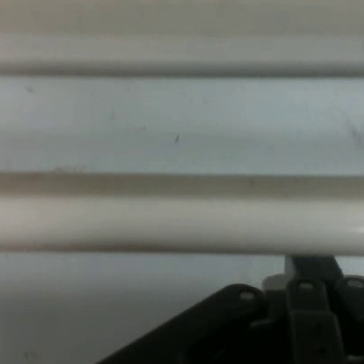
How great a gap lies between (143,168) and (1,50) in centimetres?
15.8

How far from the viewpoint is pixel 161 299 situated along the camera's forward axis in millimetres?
247

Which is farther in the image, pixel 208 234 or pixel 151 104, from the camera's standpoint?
pixel 151 104

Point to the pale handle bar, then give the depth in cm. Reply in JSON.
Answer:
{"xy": [217, 225], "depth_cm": 13.3}

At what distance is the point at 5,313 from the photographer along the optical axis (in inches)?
9.86

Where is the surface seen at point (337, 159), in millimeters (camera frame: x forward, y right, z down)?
(263, 75, -11)

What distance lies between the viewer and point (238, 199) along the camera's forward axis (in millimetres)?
134

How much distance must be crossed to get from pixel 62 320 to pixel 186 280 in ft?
0.186

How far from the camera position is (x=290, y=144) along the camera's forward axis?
10.53 inches

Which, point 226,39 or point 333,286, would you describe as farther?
point 333,286

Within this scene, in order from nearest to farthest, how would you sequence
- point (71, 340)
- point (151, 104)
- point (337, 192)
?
point (337, 192), point (71, 340), point (151, 104)

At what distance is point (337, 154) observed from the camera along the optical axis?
0.264m

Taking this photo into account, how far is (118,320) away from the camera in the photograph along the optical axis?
245 millimetres

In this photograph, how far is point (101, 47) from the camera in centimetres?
11.2

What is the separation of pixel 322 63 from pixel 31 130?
20.3 centimetres

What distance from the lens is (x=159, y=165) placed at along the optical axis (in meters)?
0.270

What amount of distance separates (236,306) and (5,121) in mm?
196

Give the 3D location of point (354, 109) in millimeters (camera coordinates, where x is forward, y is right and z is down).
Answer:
(271, 86, -37)
